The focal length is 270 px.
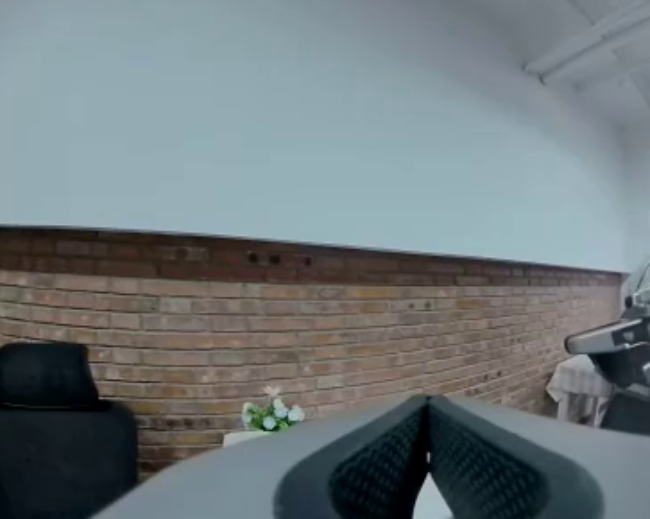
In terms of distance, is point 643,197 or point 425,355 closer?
point 425,355

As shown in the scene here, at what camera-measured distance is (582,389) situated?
1079 mm

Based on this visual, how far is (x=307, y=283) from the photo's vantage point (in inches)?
41.20

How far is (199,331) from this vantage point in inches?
37.49

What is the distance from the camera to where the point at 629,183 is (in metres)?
1.60

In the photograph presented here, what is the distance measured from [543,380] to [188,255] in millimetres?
2078

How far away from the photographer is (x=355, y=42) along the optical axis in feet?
3.30

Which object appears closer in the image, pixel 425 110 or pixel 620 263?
pixel 425 110

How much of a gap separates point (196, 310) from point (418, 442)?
1000 mm

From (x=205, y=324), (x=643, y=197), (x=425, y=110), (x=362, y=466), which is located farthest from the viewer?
(x=643, y=197)

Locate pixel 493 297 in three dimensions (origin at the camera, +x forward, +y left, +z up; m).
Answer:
(1.238, -0.886, -0.212)

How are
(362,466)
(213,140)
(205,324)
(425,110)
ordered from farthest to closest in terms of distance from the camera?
(425,110)
(205,324)
(213,140)
(362,466)

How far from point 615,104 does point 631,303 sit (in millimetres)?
3178

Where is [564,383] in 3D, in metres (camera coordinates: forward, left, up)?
(1.183, -1.490, -0.846)

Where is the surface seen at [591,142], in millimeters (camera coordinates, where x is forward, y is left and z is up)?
(1481, -2226, 1101)

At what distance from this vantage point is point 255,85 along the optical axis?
0.90 meters

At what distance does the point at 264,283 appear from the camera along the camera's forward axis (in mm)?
1013

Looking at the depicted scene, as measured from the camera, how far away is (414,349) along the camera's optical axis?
111.6 cm

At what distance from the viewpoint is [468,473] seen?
0.07 metres

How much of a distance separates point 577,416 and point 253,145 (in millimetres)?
2876

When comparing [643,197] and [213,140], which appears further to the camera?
[643,197]

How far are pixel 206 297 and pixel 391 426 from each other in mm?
993

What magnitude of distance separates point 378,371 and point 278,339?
1.414 feet
